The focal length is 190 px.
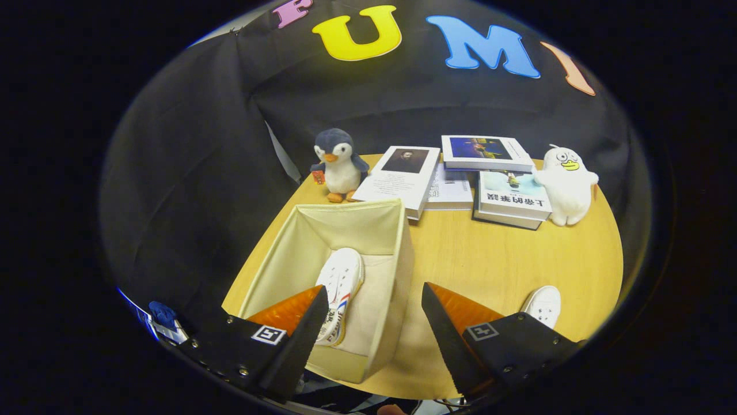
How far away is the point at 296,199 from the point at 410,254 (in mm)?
547

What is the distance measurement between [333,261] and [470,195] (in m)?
0.352

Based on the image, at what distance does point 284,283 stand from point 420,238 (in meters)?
0.296

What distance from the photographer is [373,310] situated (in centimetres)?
30.9

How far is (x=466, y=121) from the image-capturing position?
0.573m

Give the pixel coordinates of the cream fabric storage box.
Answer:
(403, 248)

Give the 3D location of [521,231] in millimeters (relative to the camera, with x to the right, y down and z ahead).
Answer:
(332, 44, 329)

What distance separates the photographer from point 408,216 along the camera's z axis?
0.409 m

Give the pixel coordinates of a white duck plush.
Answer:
(567, 185)

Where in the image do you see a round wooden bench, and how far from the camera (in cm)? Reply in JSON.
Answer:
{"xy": [494, 259], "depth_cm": 31.4}

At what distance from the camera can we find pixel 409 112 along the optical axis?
62.2 centimetres

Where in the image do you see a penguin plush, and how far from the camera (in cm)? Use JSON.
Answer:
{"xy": [339, 165], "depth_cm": 47.6}

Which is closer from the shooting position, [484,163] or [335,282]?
[335,282]

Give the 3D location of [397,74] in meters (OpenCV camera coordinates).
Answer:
(0.084, -0.585, 0.495)

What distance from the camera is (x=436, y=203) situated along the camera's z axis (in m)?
0.432

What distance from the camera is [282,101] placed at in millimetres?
681

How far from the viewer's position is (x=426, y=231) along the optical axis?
0.415 metres

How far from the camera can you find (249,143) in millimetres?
748

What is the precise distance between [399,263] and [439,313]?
0.351 ft

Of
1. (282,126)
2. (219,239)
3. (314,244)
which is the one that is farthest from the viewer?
(282,126)
